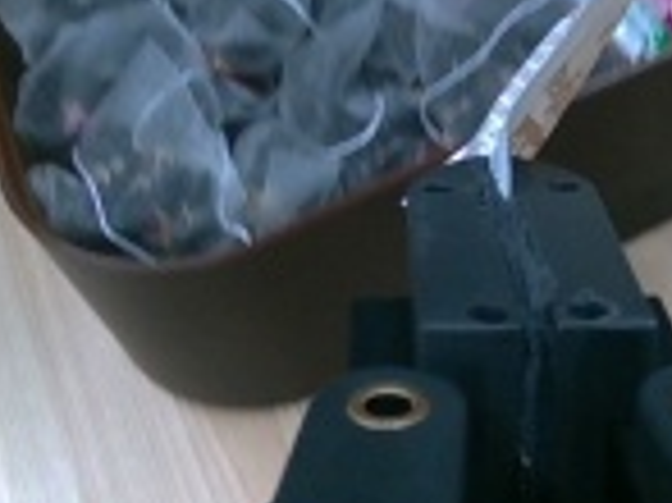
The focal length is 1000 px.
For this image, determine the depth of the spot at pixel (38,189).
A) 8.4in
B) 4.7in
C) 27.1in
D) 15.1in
A)

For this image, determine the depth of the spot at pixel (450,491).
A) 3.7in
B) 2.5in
B)

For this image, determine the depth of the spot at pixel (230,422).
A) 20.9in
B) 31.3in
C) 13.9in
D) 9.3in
D)

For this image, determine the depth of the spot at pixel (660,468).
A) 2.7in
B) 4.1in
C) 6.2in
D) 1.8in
A)

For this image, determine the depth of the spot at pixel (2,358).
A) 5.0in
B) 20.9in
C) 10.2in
C)

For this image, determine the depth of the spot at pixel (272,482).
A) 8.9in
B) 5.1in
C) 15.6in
A)

